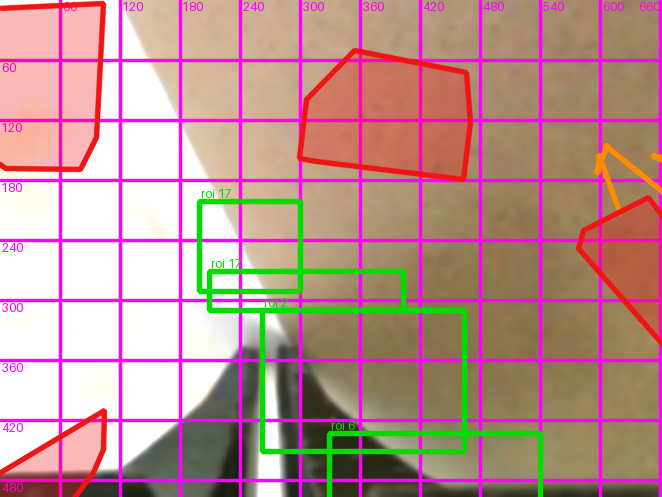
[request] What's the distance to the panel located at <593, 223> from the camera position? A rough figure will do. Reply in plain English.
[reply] Somewhere near 123 millimetres.
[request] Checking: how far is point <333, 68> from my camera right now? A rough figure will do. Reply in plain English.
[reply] 113 millimetres from the camera.
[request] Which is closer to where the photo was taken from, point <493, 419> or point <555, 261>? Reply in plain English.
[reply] The nearer one is point <555, 261>.
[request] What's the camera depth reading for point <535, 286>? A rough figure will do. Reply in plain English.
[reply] Its depth is about 131 millimetres.
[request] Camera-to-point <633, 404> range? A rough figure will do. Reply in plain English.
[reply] 143 millimetres, roughly.
